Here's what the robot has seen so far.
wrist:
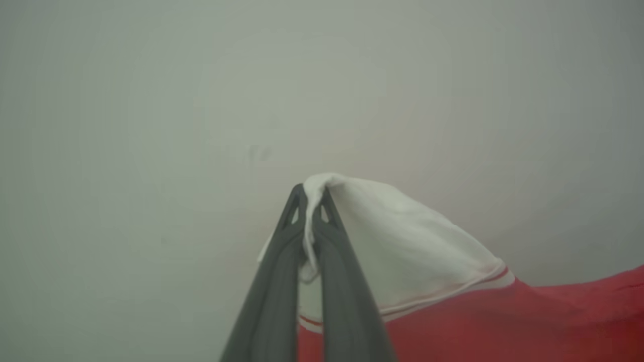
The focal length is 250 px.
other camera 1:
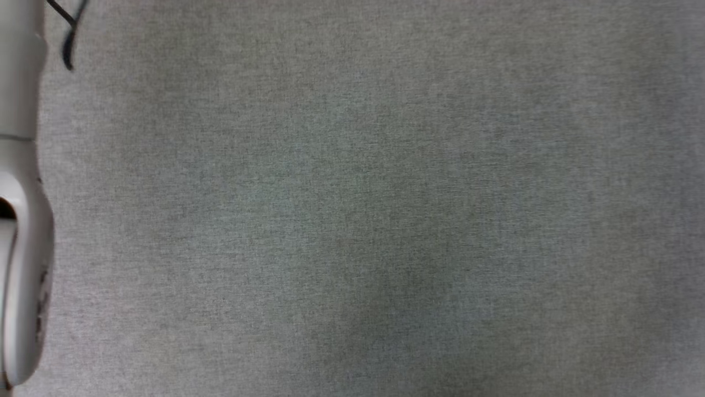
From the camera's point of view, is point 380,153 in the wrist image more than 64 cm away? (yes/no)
No

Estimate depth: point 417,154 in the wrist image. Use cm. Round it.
27 cm

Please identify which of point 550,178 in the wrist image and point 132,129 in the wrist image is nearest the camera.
Point 132,129 in the wrist image

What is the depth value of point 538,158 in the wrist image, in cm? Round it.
29 cm

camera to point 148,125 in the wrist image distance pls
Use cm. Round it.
24 cm

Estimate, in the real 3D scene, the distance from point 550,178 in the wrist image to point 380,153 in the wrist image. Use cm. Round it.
23 cm

